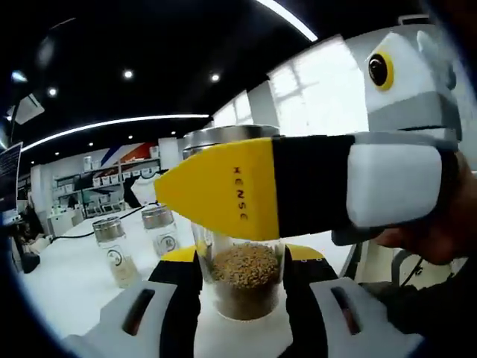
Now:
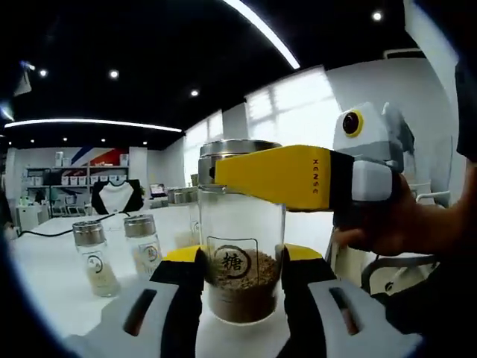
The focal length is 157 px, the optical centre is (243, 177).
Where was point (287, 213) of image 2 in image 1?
hidden
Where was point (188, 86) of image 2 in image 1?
[206, 72]
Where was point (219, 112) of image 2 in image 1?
[244, 92]
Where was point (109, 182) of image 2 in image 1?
[141, 176]
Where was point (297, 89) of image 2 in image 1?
[319, 62]
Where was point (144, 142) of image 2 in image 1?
[173, 132]
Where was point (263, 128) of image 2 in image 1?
[290, 104]
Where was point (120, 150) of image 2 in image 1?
[150, 143]
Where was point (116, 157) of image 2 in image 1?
[146, 151]
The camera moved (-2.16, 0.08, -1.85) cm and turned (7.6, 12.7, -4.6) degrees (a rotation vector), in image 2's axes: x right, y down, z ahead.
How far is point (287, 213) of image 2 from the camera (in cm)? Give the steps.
Match in image 1: hidden, so can't triangulate
Estimated depth ≈ 53.3 cm
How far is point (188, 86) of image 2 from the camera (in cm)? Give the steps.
Match in image 1: (206, 72)
Lens distortion: too large to triangulate
Estimated depth ≈ 262.7 cm
